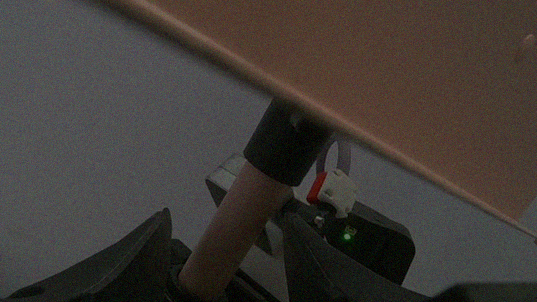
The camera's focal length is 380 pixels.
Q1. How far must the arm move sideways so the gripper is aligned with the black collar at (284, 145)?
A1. 2.3 centimeters right.

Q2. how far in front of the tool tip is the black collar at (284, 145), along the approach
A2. 2.2 centimeters.

